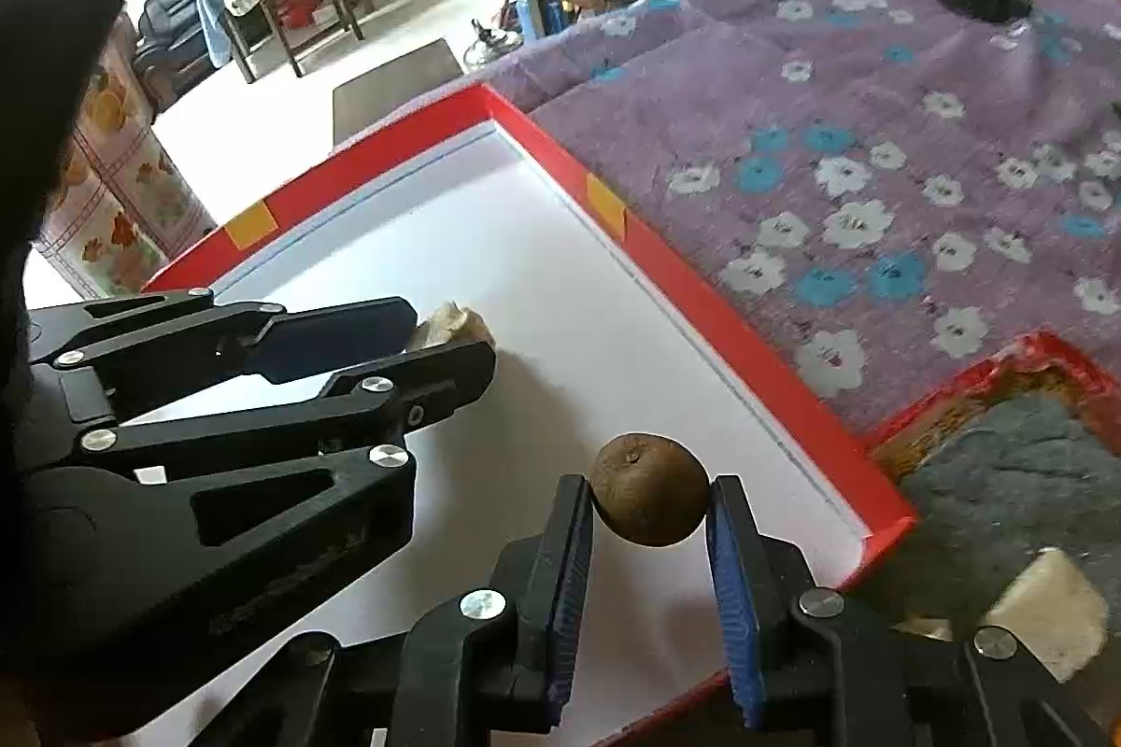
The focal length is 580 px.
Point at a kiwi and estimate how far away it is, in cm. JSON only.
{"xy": [651, 484], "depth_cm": 11.0}
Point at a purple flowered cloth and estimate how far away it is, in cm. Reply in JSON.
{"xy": [905, 184], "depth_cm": 20.7}
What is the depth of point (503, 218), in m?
0.217
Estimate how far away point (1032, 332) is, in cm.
15.2
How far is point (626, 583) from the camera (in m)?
0.132
